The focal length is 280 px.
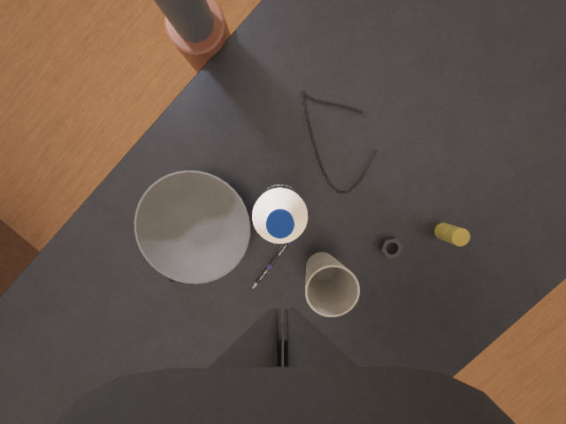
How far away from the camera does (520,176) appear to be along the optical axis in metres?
0.47

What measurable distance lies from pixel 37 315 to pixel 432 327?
27.92 inches

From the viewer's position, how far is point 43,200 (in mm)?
1392

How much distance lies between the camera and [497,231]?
0.48 metres

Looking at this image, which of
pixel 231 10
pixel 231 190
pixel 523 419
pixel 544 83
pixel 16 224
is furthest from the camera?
pixel 523 419

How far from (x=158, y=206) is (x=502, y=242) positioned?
0.59 m

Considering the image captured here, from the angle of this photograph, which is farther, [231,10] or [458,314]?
[231,10]

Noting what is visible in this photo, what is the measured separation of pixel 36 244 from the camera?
1422 millimetres

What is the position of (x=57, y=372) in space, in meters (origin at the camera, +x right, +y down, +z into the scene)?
(-0.415, 0.295, 0.506)

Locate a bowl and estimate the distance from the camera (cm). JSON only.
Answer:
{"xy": [192, 227], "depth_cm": 46.8}

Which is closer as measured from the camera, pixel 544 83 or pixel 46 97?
pixel 544 83

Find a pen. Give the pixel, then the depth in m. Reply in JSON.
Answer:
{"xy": [271, 264], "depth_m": 0.474}

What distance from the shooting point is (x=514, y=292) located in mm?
496

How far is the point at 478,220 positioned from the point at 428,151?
5.95 inches

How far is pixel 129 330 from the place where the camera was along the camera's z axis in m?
0.50

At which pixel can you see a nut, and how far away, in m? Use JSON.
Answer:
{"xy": [395, 249], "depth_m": 0.473}

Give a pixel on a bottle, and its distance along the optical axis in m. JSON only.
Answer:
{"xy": [279, 218], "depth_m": 0.289}

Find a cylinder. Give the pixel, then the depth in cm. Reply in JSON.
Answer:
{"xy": [452, 234], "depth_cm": 43.0}

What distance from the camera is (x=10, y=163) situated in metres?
1.36

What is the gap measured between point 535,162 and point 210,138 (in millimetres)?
544

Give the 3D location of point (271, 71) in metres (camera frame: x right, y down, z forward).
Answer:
(-0.019, -0.224, 0.439)

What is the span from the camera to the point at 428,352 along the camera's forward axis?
51.0 cm

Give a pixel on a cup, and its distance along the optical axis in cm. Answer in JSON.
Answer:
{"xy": [330, 286], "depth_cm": 45.9}
